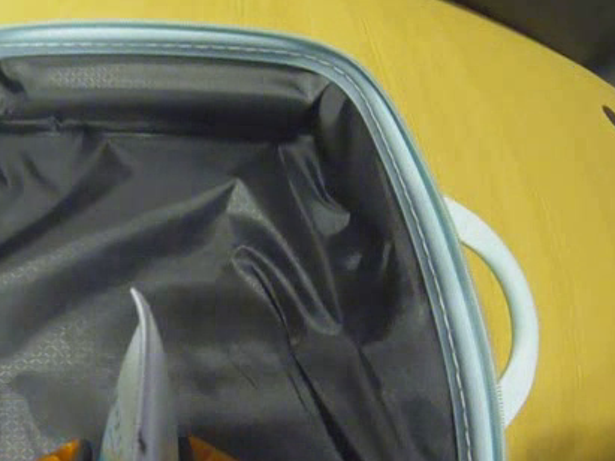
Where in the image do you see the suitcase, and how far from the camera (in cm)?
column 24, row 53, 19cm
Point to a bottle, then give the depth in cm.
The camera can't see the bottle from here.
